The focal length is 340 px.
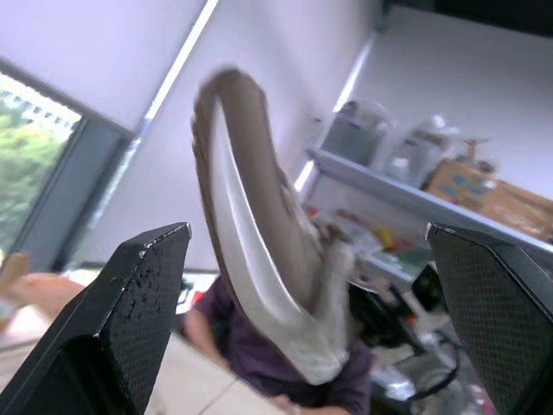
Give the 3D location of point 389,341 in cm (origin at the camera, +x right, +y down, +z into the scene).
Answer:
(9.6, 11.6, 29.4)

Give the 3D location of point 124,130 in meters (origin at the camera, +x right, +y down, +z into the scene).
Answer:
(-0.458, -0.229, 1.009)

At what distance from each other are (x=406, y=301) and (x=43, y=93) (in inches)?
35.78

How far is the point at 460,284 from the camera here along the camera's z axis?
0.086m

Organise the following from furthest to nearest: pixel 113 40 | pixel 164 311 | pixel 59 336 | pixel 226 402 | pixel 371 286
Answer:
pixel 113 40, pixel 226 402, pixel 371 286, pixel 164 311, pixel 59 336

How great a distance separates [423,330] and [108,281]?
296 millimetres

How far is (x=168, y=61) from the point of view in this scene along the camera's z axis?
104.7 centimetres

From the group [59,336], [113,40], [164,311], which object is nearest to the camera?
[59,336]

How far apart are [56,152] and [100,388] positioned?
1.154 meters

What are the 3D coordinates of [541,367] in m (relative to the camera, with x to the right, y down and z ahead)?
(0.047, 0.029, 0.061)

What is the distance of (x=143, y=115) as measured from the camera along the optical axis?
104.5 centimetres

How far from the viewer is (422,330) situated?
0.297 meters

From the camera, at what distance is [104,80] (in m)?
0.898

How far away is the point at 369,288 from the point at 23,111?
3.375ft

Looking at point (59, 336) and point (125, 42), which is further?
point (125, 42)

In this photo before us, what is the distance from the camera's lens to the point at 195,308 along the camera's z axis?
3.367ft

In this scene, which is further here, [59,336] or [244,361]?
[244,361]

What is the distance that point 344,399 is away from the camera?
34.48 inches

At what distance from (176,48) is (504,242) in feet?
3.799

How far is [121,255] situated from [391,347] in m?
0.280

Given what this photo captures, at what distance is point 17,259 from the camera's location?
518 millimetres

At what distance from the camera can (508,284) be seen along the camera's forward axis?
0.221 feet

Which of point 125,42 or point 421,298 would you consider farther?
point 125,42
